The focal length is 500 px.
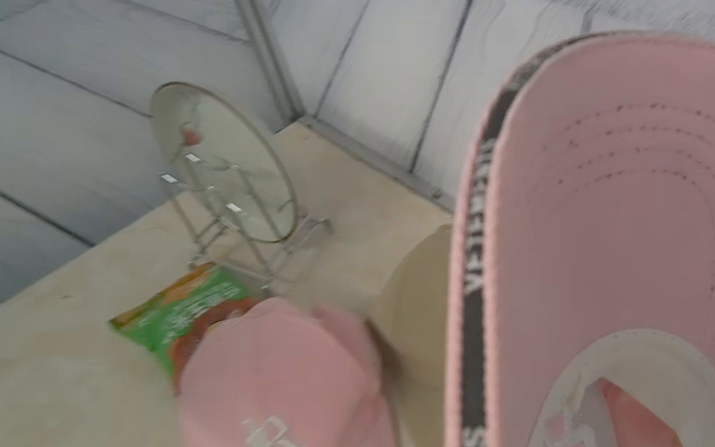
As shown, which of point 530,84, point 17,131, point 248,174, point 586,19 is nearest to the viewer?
point 530,84

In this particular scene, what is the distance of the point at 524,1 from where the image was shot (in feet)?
1.469

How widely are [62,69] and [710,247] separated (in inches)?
30.44

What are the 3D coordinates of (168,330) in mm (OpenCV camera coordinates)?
(-180, 104, 550)

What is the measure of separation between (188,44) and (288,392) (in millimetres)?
560

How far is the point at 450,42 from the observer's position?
21.50 inches

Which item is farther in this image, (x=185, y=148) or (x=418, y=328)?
(x=185, y=148)

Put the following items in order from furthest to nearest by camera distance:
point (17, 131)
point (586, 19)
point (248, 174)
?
point (17, 131) > point (248, 174) > point (586, 19)

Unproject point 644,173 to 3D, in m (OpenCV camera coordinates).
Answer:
(0.067, -0.011, 0.109)

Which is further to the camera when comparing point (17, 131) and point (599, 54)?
point (17, 131)

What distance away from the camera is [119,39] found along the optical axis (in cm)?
76.4

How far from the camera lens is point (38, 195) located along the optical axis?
2.504 ft

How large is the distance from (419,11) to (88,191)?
1.659 ft

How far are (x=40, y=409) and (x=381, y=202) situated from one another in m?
0.413

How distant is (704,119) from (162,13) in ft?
2.548

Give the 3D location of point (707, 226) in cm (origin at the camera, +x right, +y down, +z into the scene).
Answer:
(9.4, 0.0, 11.9)

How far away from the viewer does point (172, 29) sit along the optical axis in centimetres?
79.2

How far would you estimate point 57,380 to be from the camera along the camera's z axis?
1.984 ft

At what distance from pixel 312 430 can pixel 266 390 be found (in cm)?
4.5

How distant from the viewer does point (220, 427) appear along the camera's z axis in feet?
1.334

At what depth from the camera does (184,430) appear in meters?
0.432

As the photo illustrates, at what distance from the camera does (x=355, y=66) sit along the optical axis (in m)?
0.706

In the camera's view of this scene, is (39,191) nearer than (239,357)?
No
